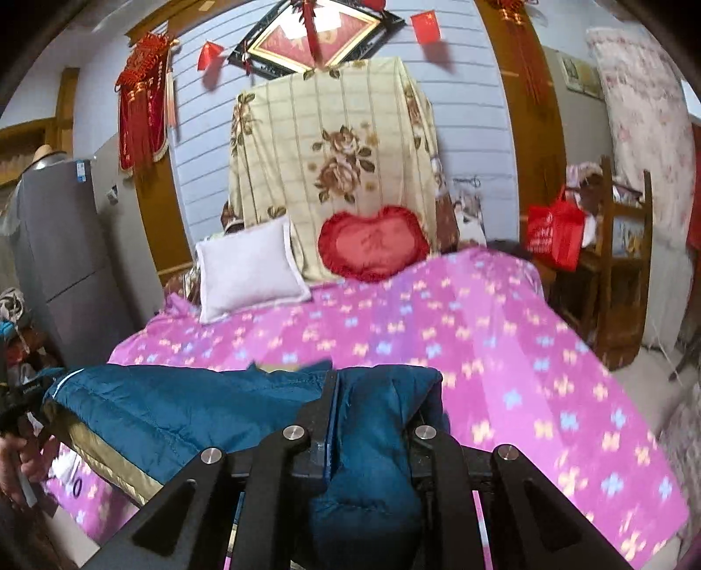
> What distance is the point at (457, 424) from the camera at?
Roughly 37.7 cm.
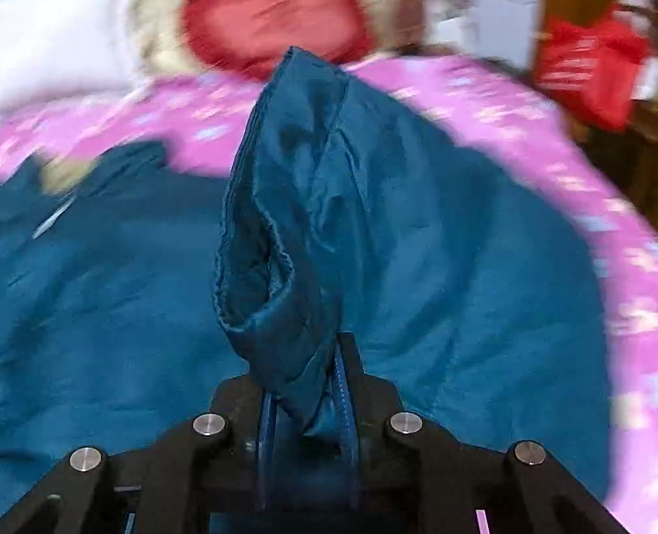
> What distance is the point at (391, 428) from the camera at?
Roughly 7.5 cm.
